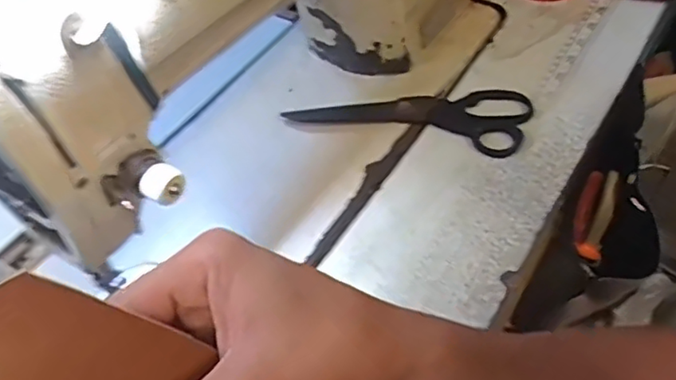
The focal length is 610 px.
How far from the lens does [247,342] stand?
0.715ft

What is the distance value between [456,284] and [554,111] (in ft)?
0.575

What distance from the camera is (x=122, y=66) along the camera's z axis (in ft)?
0.954

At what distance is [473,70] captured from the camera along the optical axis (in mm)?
532

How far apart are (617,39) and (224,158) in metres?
0.354

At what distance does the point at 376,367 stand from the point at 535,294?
1.052 feet

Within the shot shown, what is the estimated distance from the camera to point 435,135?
0.474m

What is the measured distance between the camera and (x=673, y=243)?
107.7 centimetres

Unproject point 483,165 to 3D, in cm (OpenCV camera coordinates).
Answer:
(10.9, -1.8, 45.0)

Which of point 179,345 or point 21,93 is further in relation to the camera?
point 21,93

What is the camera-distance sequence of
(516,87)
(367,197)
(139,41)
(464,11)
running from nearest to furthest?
(139,41)
(367,197)
(516,87)
(464,11)

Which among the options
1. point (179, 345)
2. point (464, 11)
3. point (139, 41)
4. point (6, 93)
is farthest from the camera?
point (464, 11)

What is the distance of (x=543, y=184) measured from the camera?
436mm

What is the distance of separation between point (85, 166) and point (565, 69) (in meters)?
0.388

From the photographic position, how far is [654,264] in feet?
1.634

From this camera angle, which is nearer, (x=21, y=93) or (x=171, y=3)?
(x=21, y=93)

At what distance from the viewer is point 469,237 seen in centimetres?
41.6

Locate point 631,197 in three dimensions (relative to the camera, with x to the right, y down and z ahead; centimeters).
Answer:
(25.9, 0.6, 52.6)

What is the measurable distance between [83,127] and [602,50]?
1.414 feet

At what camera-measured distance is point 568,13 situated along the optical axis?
0.544 m

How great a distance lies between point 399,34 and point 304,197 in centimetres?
15.7

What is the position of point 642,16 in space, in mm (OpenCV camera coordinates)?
(276, -157, 535)

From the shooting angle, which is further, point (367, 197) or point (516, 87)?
point (516, 87)
